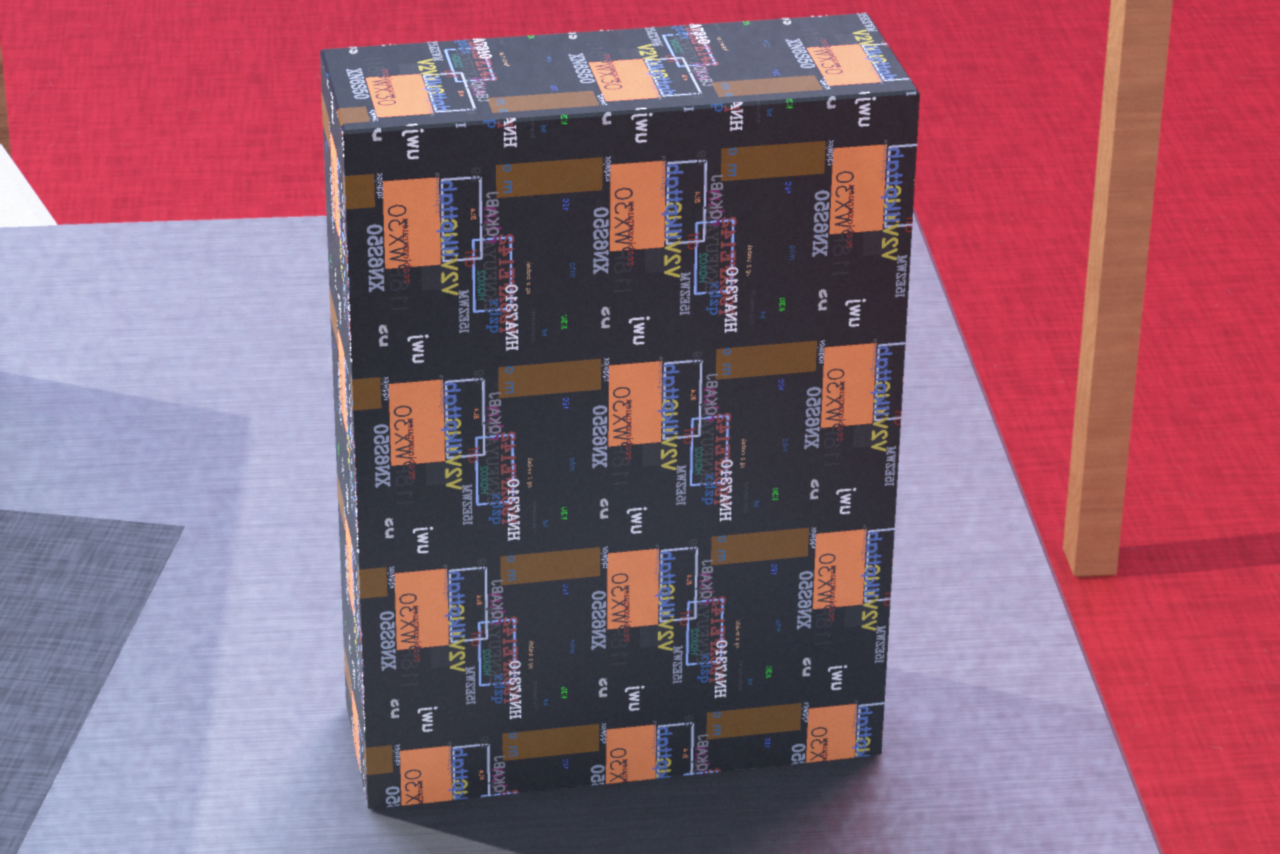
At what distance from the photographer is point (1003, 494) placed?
1123 mm

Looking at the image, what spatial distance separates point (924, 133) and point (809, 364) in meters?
2.289

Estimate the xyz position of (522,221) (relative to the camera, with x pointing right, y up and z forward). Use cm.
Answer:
(-3.1, 5.5, 87.8)

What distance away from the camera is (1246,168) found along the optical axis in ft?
10.237

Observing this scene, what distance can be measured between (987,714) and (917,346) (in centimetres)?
23.5

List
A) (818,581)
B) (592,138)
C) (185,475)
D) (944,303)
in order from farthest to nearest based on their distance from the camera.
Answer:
(944,303)
(185,475)
(818,581)
(592,138)

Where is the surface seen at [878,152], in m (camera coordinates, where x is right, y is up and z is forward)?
(0.064, 0.074, 0.889)

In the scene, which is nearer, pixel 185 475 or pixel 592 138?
pixel 592 138

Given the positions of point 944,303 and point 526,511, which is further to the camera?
point 944,303

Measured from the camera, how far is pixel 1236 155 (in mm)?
3145

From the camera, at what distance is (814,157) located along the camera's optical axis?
34.87 inches

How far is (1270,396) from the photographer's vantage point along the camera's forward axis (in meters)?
2.739

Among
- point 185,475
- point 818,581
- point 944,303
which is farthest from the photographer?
point 944,303

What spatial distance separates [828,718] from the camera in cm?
97.9

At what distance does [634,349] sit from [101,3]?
262.6cm

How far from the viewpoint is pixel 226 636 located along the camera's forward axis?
1.042 m

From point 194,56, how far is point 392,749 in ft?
8.005

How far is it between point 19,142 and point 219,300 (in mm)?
1962

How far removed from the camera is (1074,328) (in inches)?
111.76

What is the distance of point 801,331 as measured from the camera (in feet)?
2.991

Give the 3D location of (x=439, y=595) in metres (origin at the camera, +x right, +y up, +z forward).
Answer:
(-0.056, -0.047, 0.932)

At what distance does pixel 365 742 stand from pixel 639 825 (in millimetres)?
83
